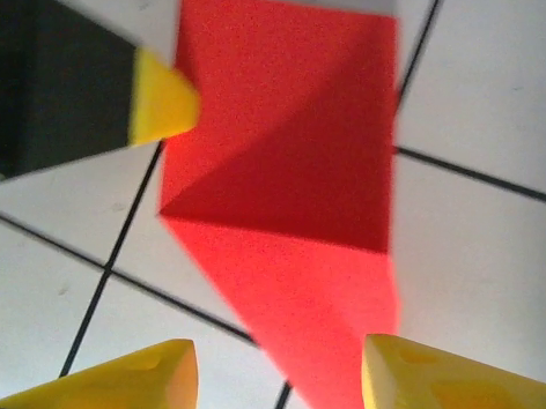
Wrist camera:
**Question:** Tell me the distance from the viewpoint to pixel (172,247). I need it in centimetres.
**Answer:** roughly 21.5 centimetres

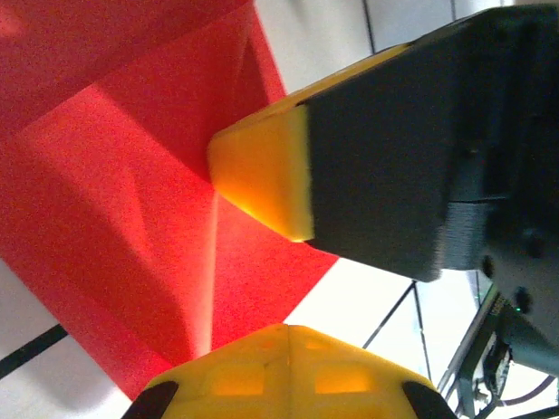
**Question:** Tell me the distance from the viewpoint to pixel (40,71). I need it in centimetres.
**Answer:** roughly 7.9 centimetres

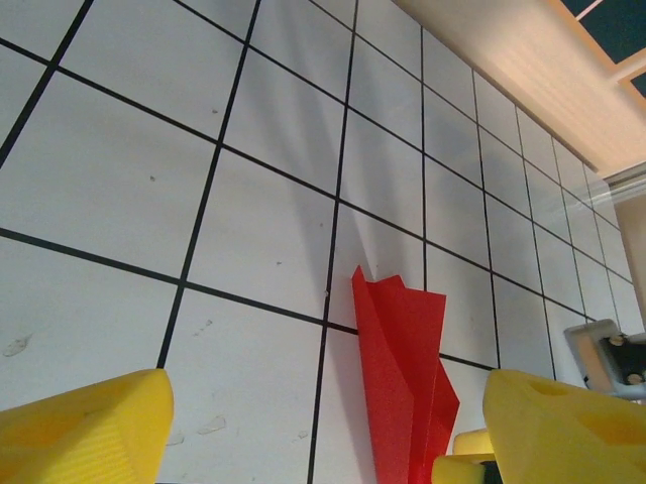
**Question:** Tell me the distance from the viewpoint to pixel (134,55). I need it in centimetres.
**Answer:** roughly 25.2 centimetres

